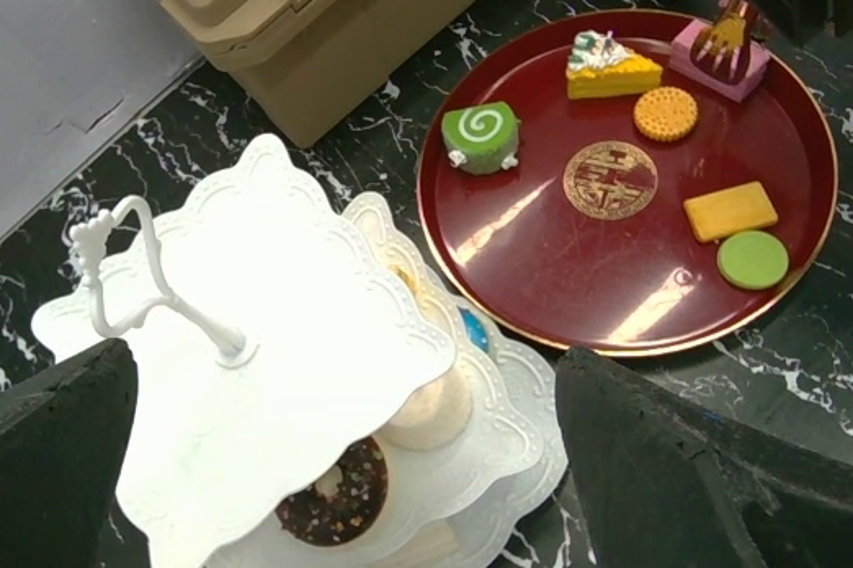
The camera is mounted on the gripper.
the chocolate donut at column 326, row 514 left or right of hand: Left
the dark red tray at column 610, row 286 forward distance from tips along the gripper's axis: 24.3 centimetres
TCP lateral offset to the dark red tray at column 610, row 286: Right: 19.2 centimetres
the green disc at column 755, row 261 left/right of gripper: Right
